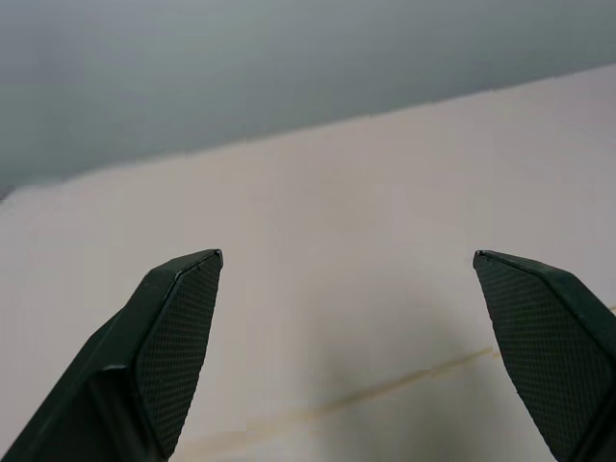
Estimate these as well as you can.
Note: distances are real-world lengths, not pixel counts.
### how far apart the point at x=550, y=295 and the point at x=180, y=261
7.7 centimetres

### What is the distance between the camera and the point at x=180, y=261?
8.7 centimetres

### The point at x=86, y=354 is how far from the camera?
6.1 centimetres

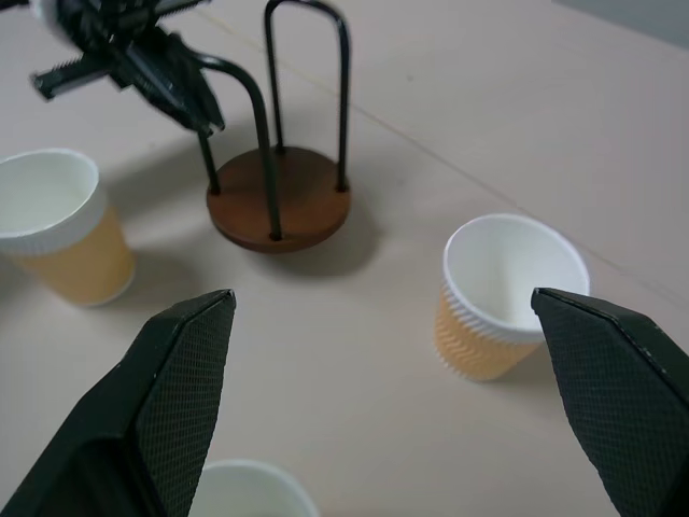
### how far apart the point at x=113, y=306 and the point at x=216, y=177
11.5 centimetres

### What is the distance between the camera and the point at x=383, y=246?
32.7 centimetres

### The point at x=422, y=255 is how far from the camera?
32.3 centimetres

